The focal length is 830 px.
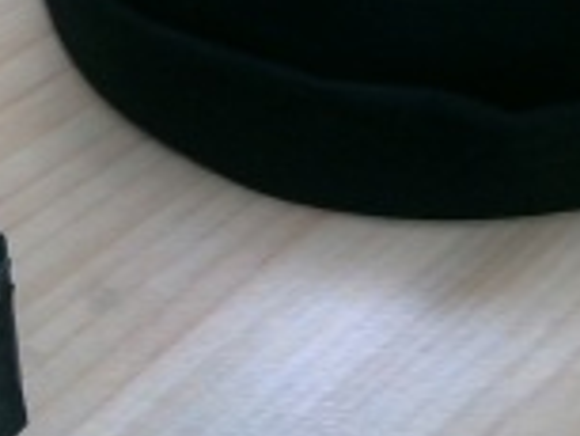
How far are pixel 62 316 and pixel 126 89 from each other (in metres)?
0.046

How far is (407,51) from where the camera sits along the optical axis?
0.439 ft

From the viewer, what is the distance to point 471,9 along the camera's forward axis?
0.130 metres

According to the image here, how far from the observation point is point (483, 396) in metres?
0.138

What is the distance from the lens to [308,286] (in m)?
0.149

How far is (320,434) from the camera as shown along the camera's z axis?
0.134 meters

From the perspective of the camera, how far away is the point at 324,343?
0.470ft

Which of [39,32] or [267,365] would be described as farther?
[39,32]

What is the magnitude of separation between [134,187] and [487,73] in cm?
6.9

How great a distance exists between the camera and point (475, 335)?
144 mm

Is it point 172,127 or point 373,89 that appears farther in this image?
point 172,127

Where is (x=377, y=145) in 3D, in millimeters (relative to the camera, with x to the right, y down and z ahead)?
(15, -13, 144)

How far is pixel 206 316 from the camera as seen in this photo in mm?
145

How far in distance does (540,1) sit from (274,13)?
0.042m

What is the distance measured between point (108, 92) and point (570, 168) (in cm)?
9.1

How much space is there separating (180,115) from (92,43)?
0.022 meters

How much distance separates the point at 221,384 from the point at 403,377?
0.101 feet

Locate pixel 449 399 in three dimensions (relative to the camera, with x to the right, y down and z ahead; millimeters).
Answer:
(27, 30, 138)

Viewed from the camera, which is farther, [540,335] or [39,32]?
[39,32]

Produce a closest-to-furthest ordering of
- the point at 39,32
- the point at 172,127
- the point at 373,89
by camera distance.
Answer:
the point at 373,89 → the point at 172,127 → the point at 39,32

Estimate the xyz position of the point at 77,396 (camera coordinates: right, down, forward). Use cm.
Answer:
(-3.6, 3.0, 13.7)

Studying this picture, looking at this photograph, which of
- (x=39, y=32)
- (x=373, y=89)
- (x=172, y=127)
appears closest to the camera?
(x=373, y=89)

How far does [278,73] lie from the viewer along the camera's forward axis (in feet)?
0.459
